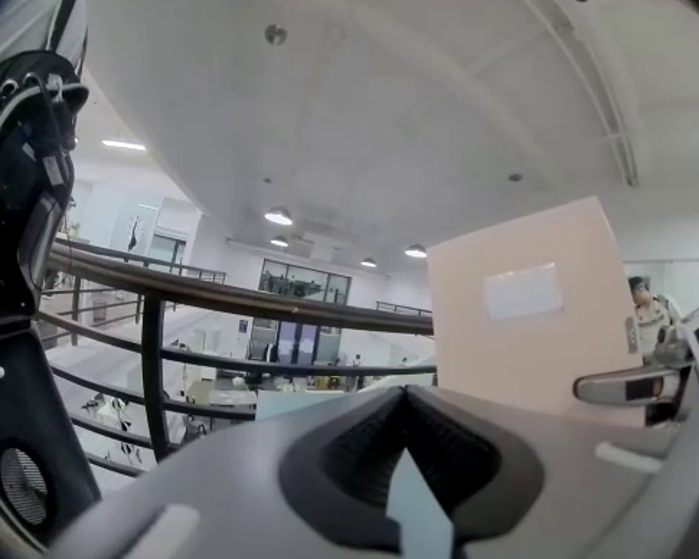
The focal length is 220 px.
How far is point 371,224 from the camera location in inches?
210.79

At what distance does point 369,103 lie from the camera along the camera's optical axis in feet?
7.673

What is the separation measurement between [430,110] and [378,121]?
2.384ft

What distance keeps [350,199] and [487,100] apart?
3178mm

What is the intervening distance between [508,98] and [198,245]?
19.827 feet

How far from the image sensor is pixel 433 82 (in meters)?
1.856

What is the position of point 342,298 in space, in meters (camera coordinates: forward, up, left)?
(6.925, -0.616, 0.237)

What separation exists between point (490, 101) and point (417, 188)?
2018mm

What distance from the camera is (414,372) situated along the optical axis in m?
0.850

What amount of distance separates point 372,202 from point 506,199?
107.71 inches

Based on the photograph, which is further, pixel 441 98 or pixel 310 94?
pixel 310 94

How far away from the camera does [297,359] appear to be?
6.926 metres

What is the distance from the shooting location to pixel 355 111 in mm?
2516

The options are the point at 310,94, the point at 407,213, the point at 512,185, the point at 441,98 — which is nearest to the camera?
the point at 441,98

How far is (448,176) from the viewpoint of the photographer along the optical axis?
3.239 meters

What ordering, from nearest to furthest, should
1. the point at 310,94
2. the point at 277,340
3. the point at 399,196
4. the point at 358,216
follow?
1. the point at 310,94
2. the point at 399,196
3. the point at 358,216
4. the point at 277,340

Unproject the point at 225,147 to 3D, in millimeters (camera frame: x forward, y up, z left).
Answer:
(3300, 2229, 2214)

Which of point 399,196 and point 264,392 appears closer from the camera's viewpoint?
point 264,392

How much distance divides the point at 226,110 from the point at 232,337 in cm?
573.9

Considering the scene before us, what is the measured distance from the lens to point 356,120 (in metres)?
2.651

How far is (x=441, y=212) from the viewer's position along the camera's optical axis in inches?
166.91

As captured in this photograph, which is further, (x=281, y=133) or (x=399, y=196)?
(x=399, y=196)

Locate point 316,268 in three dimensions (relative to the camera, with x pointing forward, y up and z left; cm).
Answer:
(691.0, 34.0, 104.7)
